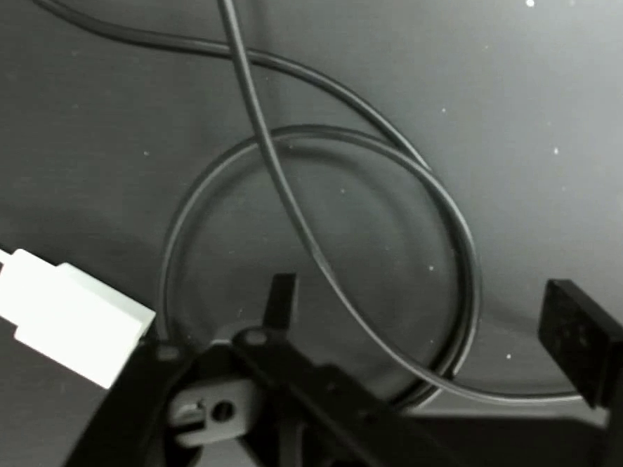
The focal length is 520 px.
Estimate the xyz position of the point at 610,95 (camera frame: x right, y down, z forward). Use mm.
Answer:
(124, -57, 211)

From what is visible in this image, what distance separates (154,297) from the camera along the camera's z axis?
252 mm

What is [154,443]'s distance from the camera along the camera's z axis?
3.38 inches

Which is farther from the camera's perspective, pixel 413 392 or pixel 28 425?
pixel 28 425

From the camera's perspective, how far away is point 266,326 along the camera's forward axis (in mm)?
126

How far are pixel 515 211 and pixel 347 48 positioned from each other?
102 millimetres

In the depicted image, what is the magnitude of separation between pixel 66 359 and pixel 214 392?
168 millimetres

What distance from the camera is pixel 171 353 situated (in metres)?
0.110

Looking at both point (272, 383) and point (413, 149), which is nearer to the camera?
point (272, 383)

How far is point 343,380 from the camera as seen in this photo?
0.314ft

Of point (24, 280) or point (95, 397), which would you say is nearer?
point (24, 280)

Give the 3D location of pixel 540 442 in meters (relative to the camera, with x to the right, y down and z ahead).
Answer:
(0.039, 0.036, 0.087)

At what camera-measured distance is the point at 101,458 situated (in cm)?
8.2

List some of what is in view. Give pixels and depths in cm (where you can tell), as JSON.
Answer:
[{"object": "cable", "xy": [296, 214]}, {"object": "charger", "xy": [75, 316], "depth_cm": 24.5}]

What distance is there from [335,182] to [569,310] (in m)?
0.117

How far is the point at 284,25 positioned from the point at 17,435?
9.89 inches

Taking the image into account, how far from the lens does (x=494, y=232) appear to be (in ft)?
0.752

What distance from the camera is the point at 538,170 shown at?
0.221 meters
